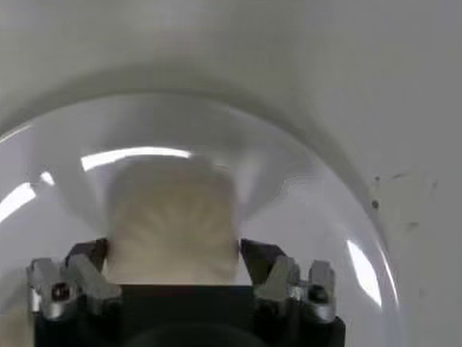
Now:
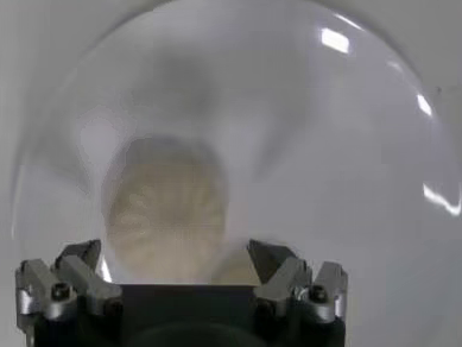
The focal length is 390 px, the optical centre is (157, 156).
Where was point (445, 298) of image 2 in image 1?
out of view
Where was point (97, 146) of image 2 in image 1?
out of view
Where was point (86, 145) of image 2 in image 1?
out of view
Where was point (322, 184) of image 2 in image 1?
hidden
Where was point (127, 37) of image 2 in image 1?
out of view
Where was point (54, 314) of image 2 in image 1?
on the gripper
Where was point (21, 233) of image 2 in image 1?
out of view
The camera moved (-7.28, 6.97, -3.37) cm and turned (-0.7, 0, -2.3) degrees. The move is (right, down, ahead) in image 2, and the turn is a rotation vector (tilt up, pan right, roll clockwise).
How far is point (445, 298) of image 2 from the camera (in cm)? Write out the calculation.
In image 1: out of view, so can't triangulate
Depth ≈ 29.9 cm
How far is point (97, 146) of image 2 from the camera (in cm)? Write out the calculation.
In image 1: out of view, so can't triangulate
Depth ≈ 26.5 cm
